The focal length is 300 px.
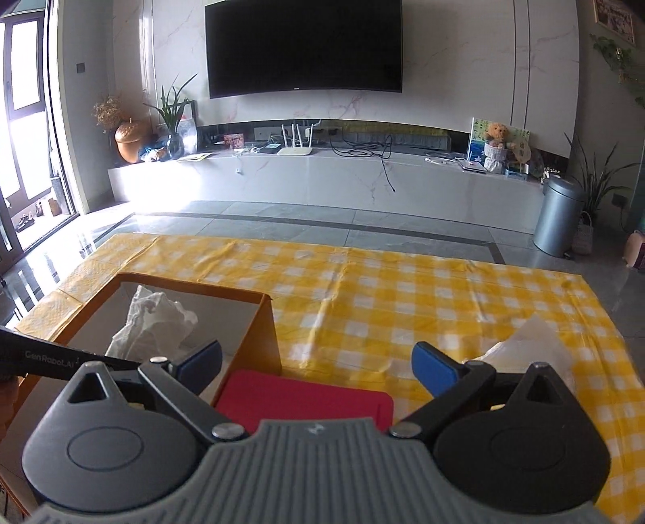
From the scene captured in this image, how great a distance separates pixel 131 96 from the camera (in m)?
1.747

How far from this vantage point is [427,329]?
37.6 cm

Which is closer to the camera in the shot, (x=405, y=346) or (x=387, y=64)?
(x=405, y=346)

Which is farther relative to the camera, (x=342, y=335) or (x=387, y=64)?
(x=387, y=64)

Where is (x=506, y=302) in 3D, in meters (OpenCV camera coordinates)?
(0.295, 0.050, 0.409)

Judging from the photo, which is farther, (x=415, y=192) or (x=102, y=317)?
(x=415, y=192)

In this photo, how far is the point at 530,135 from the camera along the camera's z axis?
1338mm

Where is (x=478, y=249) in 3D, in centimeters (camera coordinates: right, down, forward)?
(76.3, -10.2, 130.4)

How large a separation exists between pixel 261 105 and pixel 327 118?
0.429 m

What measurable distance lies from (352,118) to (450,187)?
26.99 inches

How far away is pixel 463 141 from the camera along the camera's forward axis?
152.2cm

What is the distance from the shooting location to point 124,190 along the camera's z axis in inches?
77.96

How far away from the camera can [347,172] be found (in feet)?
5.075

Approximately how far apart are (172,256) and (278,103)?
1.477 metres

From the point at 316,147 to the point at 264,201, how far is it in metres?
0.443

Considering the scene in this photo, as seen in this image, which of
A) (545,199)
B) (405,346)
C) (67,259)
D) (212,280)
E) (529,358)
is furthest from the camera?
(67,259)

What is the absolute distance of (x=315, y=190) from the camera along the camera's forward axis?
5.402 feet

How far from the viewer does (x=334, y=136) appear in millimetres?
1681

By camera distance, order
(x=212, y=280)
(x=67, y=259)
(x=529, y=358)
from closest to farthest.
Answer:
(x=529, y=358)
(x=212, y=280)
(x=67, y=259)

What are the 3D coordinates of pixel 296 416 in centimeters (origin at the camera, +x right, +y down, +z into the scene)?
(-1.4, 8.9, 17.0)

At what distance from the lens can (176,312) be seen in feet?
0.672

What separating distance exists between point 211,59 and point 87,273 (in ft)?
5.258

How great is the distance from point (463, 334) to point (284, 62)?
65.12 inches
